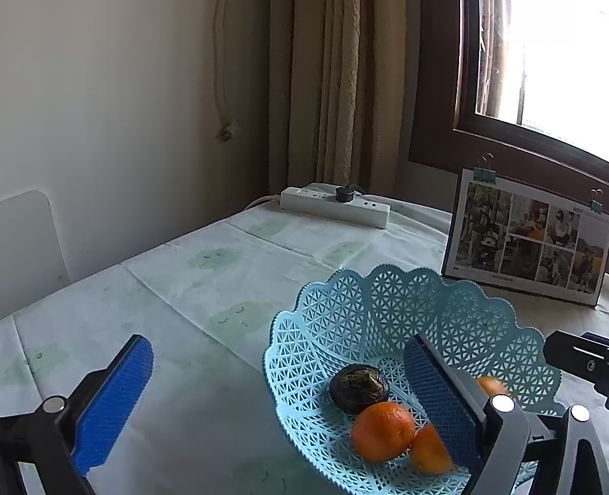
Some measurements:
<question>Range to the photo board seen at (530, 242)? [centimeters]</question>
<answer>Depth: 34.7 centimeters.</answer>
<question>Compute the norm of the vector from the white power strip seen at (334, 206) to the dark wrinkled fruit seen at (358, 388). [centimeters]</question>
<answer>They're about 35.9 centimeters apart.</answer>
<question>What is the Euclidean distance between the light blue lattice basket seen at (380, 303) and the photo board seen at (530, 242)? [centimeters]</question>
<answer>Roughly 25.8 centimeters in a straight line.</answer>
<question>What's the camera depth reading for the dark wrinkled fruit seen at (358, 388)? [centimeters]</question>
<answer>Roughly 19.0 centimeters.</answer>
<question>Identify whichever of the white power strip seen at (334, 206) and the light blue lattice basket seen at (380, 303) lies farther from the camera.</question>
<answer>It would be the white power strip.</answer>
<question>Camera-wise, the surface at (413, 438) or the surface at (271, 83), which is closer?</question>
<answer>The surface at (413, 438) is closer to the camera.</answer>
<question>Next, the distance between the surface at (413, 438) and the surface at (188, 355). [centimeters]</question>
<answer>About 17.8 centimeters.</answer>
